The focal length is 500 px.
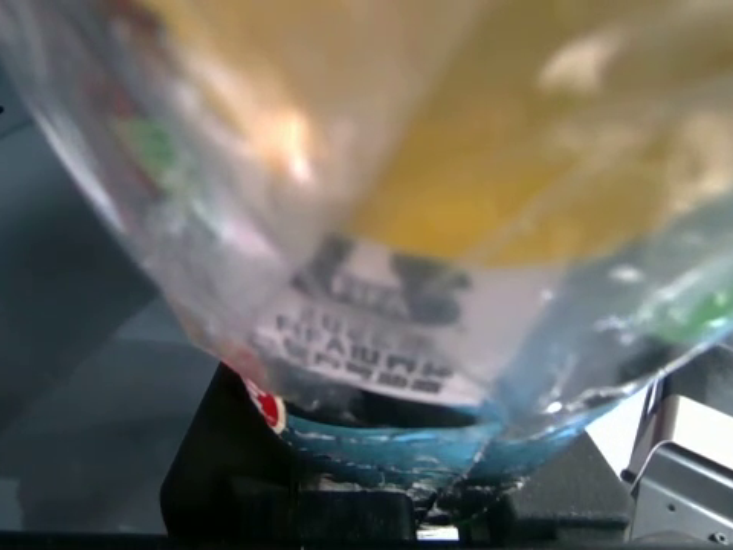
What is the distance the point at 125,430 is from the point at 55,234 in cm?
11.7

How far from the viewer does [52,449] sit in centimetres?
19.2

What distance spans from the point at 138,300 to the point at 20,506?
0.10m

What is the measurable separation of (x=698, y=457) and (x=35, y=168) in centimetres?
49.7

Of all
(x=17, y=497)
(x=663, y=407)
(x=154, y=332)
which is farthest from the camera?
(x=663, y=407)

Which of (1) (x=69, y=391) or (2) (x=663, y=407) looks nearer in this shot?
(1) (x=69, y=391)

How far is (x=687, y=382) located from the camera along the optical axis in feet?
1.45

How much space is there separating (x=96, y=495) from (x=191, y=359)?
0.07m

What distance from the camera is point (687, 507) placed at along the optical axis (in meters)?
0.39

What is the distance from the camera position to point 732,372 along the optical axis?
0.45 metres

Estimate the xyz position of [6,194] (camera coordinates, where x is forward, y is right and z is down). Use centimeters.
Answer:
(25.5, -19.7, -4.4)

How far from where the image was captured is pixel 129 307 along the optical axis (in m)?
0.24

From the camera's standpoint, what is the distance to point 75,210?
0.27 metres

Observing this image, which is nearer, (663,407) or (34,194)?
(34,194)

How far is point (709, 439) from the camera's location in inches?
15.69

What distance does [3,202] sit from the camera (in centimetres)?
25.2

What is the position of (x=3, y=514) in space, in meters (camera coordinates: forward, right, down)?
(0.173, -0.136, 0.090)

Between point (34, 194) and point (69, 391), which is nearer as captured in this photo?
point (69, 391)

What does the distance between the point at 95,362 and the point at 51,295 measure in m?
0.04

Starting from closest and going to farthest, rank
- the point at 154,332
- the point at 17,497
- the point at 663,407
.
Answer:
the point at 17,497 < the point at 154,332 < the point at 663,407

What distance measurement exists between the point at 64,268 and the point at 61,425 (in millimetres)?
84

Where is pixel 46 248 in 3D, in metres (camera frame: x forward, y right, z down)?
(0.245, -0.166, -0.014)

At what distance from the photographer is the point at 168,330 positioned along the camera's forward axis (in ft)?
0.80
